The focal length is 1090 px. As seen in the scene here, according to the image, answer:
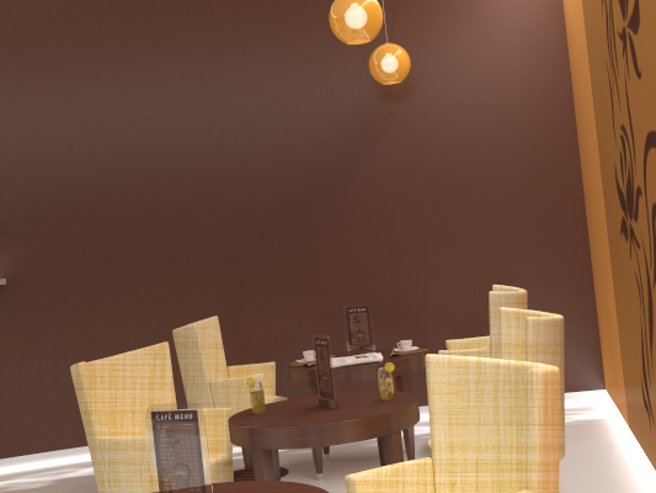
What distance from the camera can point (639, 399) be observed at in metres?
5.87

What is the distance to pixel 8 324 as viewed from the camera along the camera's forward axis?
26.8 feet

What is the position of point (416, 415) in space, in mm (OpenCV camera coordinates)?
(396, 754, 4867)

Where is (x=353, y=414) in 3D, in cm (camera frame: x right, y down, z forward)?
(11, 72, 472)

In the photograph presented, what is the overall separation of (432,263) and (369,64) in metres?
1.61

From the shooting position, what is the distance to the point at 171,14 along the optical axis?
836 centimetres

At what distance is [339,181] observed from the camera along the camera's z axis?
27.4 feet

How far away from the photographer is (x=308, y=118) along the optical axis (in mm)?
8356

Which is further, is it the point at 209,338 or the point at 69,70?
the point at 69,70

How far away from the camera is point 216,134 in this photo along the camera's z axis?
8.37m

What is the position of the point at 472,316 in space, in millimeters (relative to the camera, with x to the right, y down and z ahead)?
(1095, 528, 8270)

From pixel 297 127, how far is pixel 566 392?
2.86m

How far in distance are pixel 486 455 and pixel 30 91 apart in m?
5.69

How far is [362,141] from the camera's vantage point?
328 inches

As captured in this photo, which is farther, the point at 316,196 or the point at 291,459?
the point at 316,196

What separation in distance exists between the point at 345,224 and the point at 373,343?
1.65m

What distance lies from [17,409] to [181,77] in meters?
2.76

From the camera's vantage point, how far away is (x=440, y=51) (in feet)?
27.1

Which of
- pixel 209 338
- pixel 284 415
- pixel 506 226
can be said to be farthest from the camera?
pixel 506 226

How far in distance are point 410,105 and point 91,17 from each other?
8.21 ft

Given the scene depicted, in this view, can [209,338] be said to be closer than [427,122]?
Yes

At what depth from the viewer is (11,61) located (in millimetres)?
8199

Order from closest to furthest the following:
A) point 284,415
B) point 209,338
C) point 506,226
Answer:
1. point 284,415
2. point 209,338
3. point 506,226
